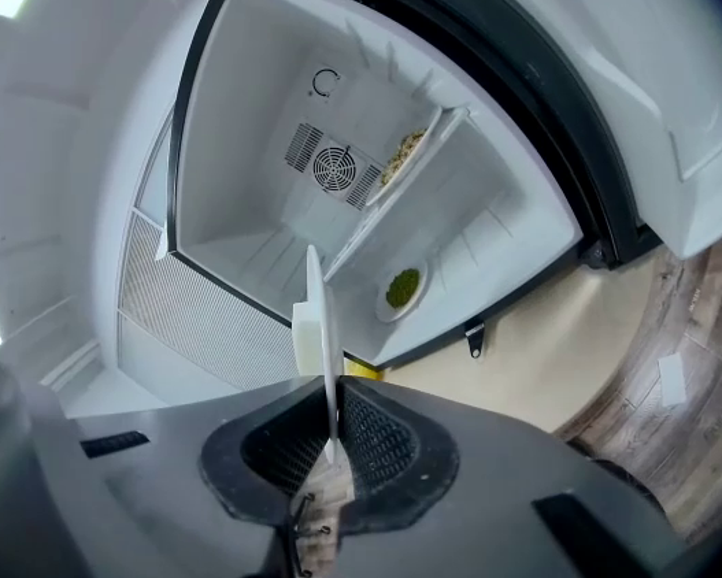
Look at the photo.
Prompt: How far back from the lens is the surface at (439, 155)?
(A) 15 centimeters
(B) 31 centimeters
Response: B

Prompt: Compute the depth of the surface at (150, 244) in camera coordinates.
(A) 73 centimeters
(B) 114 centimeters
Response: B

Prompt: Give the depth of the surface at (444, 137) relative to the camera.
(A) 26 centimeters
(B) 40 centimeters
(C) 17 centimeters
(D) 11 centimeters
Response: C

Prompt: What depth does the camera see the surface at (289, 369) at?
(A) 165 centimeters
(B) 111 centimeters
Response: A

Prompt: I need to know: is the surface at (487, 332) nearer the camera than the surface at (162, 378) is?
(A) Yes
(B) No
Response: A

